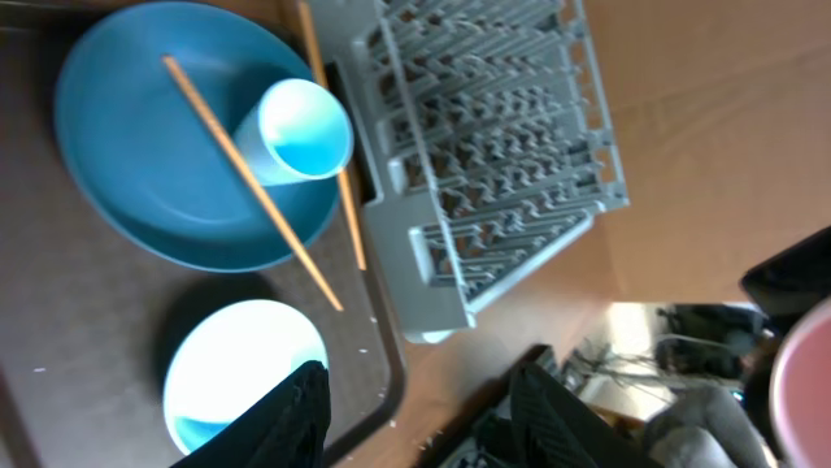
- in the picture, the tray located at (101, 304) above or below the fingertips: above
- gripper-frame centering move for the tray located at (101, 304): 8.6 in left and 3.9 in down
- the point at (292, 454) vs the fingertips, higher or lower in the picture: lower
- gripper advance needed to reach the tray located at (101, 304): 6.5 in
